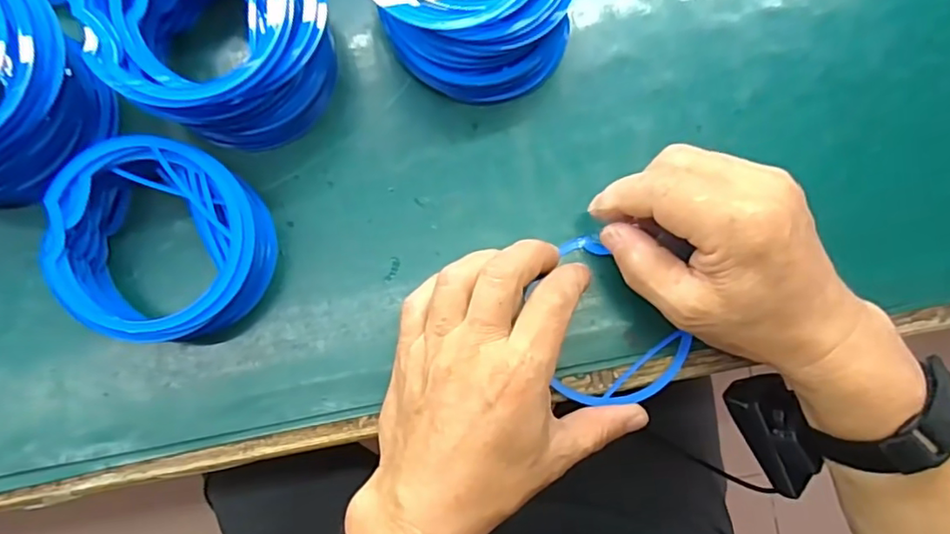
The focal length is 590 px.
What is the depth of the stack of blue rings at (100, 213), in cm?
30.2
